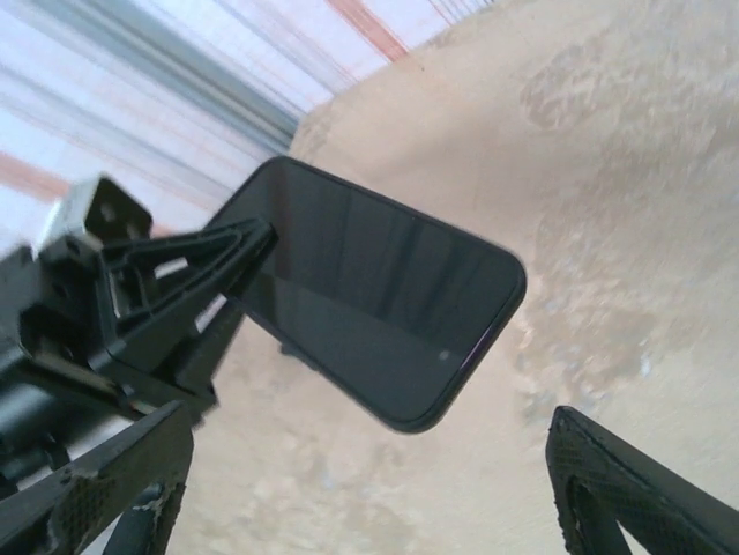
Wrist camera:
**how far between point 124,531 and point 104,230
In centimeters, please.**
19.3 cm.

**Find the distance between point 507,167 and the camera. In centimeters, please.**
36.0 cm.

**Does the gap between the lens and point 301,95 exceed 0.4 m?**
Yes.

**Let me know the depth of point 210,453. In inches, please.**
21.6 in.

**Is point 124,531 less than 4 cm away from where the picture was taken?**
No.

